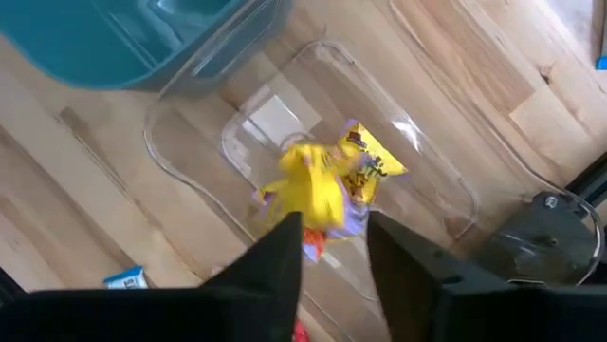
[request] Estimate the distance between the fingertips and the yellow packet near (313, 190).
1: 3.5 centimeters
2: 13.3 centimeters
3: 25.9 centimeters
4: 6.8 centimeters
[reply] 2
